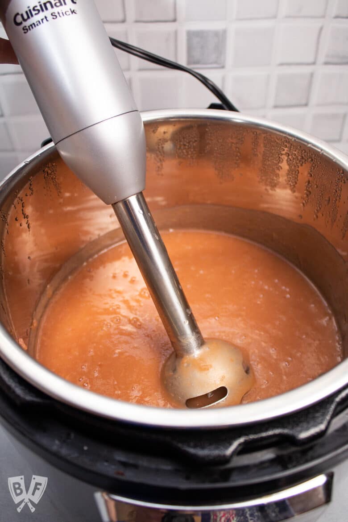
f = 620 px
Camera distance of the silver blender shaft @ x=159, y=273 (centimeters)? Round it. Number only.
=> 38
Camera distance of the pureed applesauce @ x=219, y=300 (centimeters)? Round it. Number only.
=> 49
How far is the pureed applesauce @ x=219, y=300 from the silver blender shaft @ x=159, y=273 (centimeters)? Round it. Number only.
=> 12
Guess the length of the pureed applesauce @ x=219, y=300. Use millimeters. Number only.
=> 226
